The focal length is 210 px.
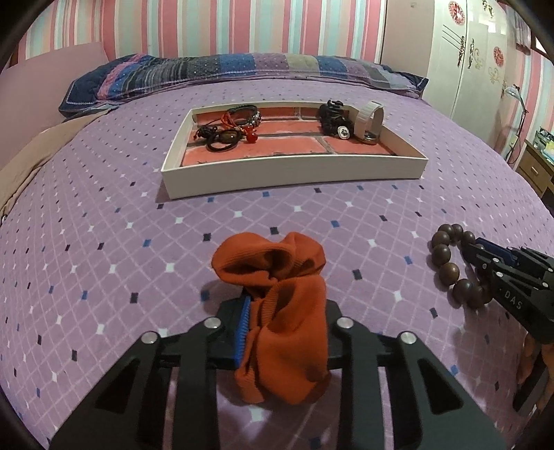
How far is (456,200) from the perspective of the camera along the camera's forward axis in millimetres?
228

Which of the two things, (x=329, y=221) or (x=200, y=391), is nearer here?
(x=200, y=391)

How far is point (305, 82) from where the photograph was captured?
31.37 inches

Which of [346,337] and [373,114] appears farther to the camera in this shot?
[373,114]

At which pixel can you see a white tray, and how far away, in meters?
(294, 171), 0.207 meters

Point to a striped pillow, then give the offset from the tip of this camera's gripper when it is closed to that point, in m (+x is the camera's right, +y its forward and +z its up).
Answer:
[242, 69], offset (-0.159, 0.657, 0.768)

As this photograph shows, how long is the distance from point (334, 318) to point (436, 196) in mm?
255

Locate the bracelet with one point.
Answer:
(450, 267)

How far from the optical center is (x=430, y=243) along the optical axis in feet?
0.55

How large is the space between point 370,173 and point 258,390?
238 mm

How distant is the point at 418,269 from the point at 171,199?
9.40 inches

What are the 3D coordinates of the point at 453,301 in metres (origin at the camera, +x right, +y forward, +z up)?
(0.147, 0.123, -0.062)

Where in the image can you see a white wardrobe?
(467,59)

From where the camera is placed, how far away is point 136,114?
18.20 inches

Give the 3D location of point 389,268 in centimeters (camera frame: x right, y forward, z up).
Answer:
(8.8, 14.9, -3.2)

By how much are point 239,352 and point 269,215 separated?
0.13m

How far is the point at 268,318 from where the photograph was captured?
89mm

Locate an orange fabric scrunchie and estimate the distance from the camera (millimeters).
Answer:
(277, 294), 94 millimeters

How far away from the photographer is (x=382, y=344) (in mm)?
66

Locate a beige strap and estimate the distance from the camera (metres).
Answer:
(365, 120), 0.286 metres

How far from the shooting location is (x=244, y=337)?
0.08 metres

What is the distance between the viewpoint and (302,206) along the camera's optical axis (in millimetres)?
196
